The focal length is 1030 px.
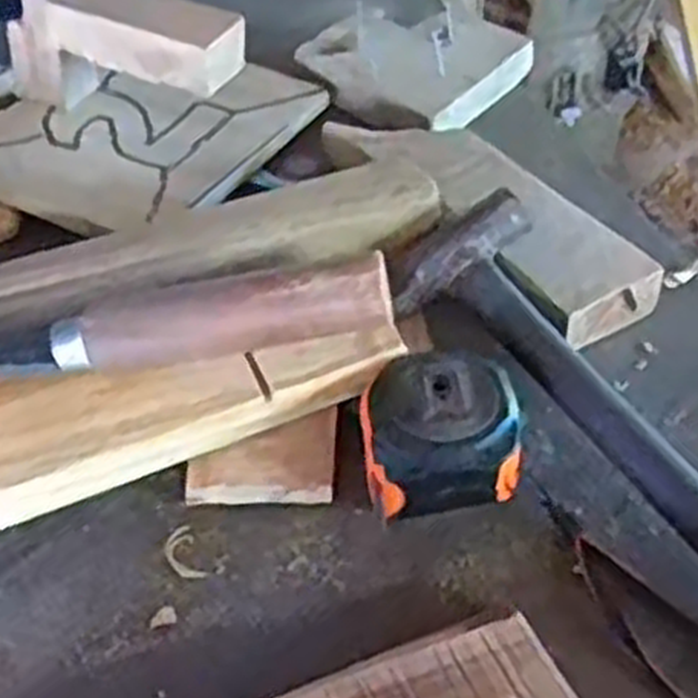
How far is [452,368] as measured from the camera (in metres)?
0.413

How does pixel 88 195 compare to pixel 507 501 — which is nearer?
pixel 507 501

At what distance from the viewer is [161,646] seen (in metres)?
0.384

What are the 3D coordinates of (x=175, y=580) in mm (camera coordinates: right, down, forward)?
(-67, 90, 404)

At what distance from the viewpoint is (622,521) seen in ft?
1.345

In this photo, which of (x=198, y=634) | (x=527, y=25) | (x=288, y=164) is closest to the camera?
(x=198, y=634)

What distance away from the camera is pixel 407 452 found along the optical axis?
1.281 ft

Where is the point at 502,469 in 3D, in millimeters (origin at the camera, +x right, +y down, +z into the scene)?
(60, 47, 401)

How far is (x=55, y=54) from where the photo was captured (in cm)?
55.8

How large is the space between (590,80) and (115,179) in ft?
3.712

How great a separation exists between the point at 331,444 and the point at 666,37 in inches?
59.75

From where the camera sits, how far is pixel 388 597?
0.394 metres

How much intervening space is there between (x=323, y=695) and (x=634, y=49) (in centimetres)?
139.6

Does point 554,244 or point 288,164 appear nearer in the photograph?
point 554,244

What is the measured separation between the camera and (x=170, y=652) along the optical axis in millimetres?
382

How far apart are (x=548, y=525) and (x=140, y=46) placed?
314mm

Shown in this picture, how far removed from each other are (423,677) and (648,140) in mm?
1610

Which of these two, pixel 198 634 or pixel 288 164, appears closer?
pixel 198 634

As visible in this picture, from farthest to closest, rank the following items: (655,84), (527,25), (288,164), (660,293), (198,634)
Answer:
(655,84) → (527,25) → (288,164) → (660,293) → (198,634)

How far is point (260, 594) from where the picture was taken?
1.307 feet

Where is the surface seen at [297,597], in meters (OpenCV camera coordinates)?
(-0.020, 0.095, 0.397)

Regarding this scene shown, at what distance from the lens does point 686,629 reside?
374mm

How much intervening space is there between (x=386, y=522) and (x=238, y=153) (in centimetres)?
24.4
